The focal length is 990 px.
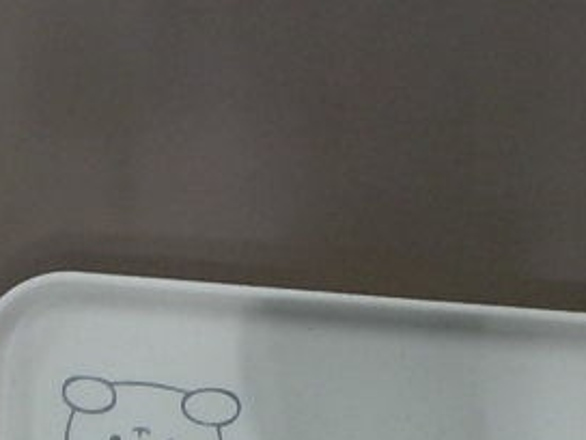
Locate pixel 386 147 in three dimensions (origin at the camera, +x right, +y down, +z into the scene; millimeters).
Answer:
(30, -24, 324)

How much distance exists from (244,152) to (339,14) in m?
0.055

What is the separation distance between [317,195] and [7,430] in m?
0.131

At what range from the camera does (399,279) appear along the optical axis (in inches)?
12.84

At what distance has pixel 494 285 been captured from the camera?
12.75 inches

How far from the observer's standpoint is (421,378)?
325 millimetres

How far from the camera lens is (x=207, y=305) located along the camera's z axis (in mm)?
328

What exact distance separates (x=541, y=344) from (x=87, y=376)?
0.147m

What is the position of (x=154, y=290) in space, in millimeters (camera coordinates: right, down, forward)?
(-46, 23, 327)

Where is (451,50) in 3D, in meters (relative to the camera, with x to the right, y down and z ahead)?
(0.051, -0.054, 0.320)

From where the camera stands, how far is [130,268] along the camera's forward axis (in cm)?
33.4

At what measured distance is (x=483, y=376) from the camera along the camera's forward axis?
323 millimetres

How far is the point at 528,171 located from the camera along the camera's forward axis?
320 mm

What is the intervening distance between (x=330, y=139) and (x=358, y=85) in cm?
2.0

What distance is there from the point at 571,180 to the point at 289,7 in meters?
0.105

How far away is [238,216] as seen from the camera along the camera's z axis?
1.080 ft

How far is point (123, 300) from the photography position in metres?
0.330

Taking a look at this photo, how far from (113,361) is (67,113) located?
0.085 m
